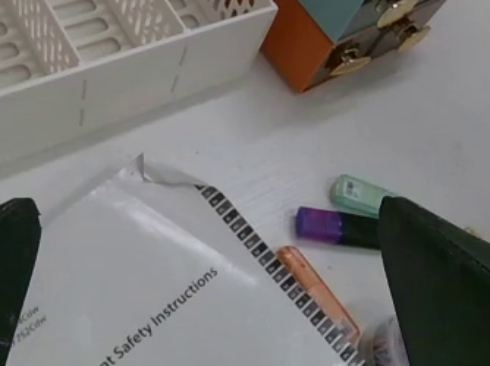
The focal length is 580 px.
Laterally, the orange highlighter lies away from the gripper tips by 2.2 inches to the right.
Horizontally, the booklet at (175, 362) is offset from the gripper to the left.
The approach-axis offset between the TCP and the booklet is 1.9 inches.
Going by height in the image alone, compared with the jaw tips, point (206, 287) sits lower.
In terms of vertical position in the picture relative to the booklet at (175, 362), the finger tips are further up.
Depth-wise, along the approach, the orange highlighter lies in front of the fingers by 4.9 inches.
